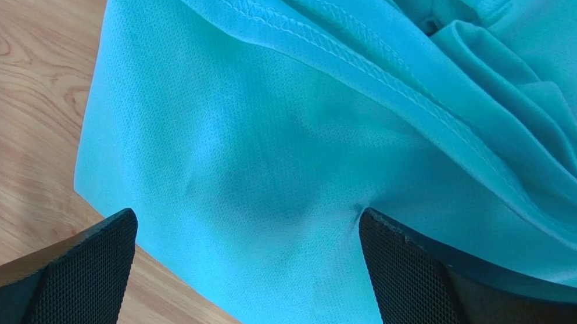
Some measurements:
Q1. Are my fingertips within 8 centimetres of the cloth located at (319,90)? Return a boolean.
A1. true

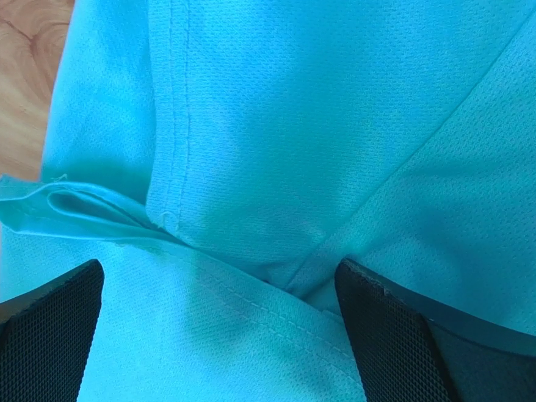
Q2. Are my fingertips within 9 centimetres of the cloth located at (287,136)? Return a boolean.
A2. true

